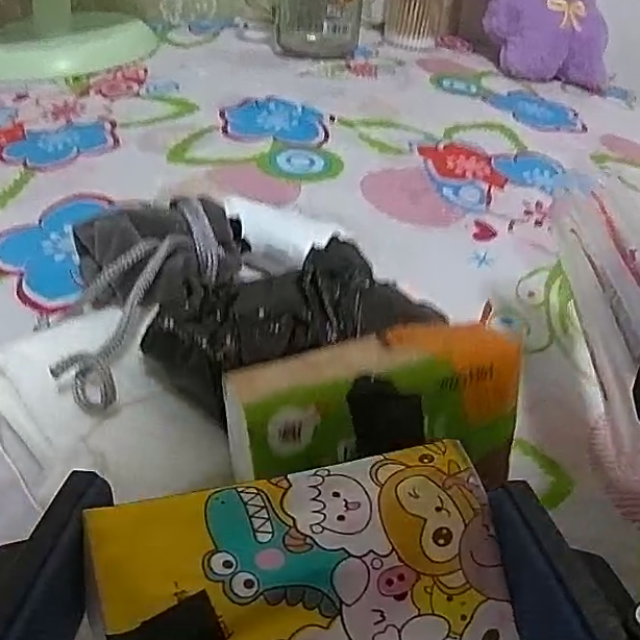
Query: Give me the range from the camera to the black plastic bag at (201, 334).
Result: 17.1 centimeters.
